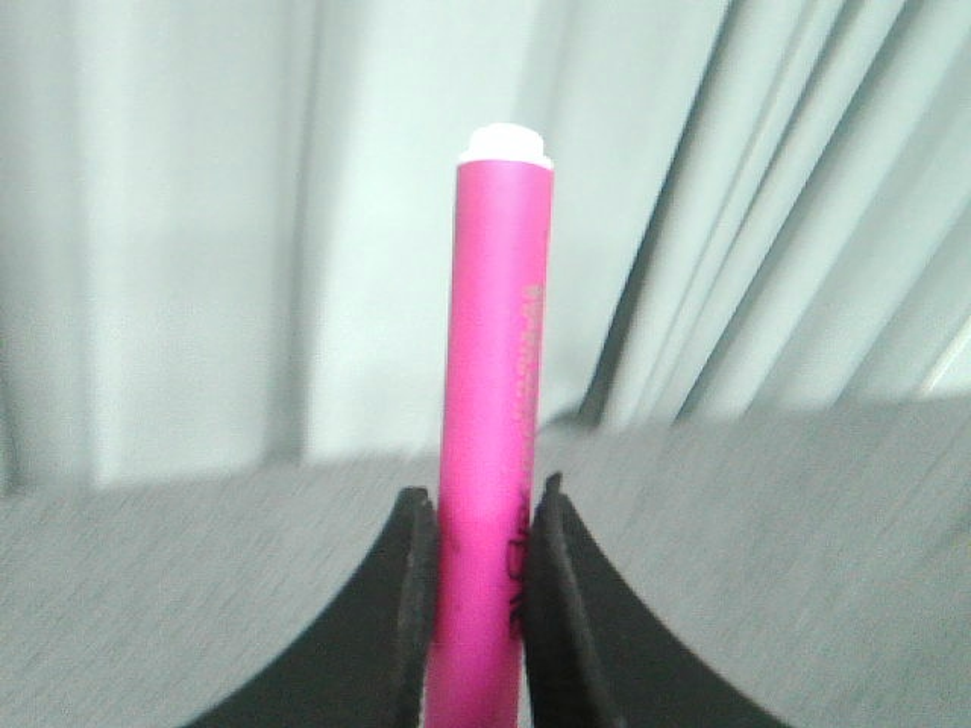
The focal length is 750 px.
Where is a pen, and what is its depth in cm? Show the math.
Location: (504, 185)
Edge pixels: (443, 424), (534, 429)
Span in pixels = sqrt((534 - 443)^2 + (429 - 424)^2) = 91 px
Actual span: about 1.3 cm
Distance from the camera = focal length * actual span / span in pixels = 750 * 1.3 / 91 = 10.7 cm
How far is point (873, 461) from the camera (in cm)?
62.1
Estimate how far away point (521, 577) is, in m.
0.107
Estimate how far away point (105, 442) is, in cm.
38.1
